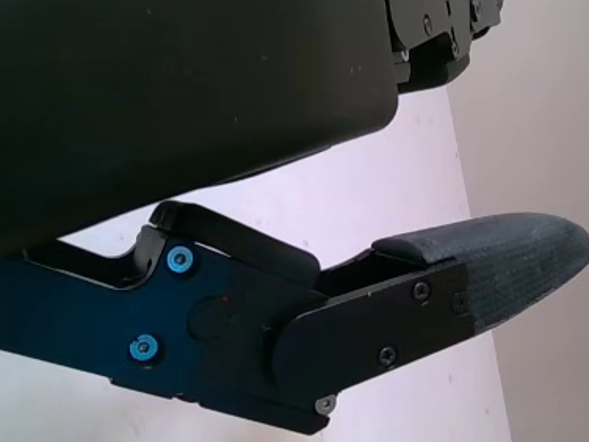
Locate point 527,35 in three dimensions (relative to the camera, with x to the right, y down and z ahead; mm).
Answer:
(169, -135, 441)

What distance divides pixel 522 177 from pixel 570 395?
0.676ft

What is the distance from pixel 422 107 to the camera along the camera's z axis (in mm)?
433

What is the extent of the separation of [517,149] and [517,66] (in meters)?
0.062

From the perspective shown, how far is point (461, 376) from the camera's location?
0.457 metres

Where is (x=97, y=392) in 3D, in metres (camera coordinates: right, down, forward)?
(-0.057, 0.050, 0.181)

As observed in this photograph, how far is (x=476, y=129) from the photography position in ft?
1.565

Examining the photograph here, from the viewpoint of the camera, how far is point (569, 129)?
450mm

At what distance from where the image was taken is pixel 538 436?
0.547 metres

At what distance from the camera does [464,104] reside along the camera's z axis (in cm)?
47.5

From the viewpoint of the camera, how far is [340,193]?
32.1 centimetres

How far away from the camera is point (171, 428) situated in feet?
0.666

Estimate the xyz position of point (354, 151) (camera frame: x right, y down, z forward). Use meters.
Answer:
(0.034, -0.038, 0.341)

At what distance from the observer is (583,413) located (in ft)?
1.712
